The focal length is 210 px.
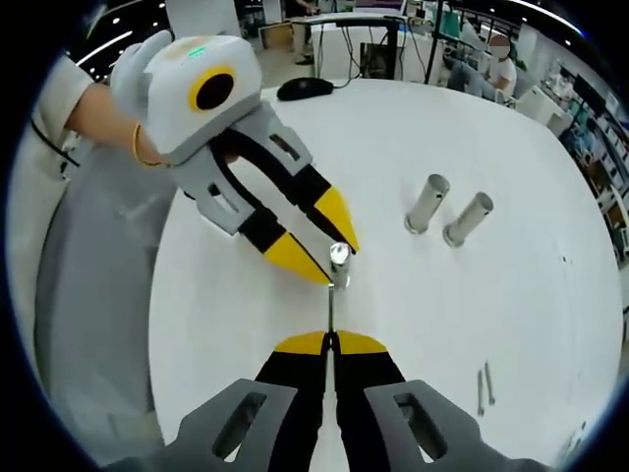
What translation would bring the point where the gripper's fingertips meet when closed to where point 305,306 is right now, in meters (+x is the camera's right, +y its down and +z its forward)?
(-0.020, -0.007, 0.042)

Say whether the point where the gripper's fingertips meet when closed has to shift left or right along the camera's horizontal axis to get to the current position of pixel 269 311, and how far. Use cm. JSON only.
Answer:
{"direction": "left", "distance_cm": 5.1}

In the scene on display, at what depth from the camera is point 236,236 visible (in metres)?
0.20

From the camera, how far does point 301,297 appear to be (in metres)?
0.17

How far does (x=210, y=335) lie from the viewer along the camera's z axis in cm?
15.7

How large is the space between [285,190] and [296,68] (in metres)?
3.29

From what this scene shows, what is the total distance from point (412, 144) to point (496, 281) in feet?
0.68

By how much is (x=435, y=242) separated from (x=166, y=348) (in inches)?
11.75

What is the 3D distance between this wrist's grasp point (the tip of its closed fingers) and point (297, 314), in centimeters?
4.7

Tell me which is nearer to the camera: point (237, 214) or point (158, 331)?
point (237, 214)

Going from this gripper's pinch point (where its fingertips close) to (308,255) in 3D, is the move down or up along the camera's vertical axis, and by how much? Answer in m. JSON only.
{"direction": "up", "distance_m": 0.053}

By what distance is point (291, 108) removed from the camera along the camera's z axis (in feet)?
1.02

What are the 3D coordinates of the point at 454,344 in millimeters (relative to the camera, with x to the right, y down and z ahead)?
(114, 92, 141)

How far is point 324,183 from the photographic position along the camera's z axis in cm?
13.5

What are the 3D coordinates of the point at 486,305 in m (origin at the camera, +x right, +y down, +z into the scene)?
(0.159, 0.064, 0.152)

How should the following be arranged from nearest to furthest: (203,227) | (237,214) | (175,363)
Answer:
(237,214) < (175,363) < (203,227)

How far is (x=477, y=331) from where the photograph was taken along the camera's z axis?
0.466 ft

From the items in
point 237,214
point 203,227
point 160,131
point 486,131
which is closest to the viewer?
point 160,131

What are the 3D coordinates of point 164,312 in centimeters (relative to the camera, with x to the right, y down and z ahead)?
(-17.3, 7.7, 16.6)

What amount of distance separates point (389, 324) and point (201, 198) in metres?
0.17

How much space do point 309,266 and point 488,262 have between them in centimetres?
18.9

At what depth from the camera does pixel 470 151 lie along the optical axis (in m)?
0.25

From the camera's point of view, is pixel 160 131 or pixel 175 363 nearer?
pixel 160 131

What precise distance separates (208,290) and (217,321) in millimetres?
32

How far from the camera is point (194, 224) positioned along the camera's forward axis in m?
0.21

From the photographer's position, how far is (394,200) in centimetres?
21.0

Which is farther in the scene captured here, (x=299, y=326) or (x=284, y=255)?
(x=299, y=326)
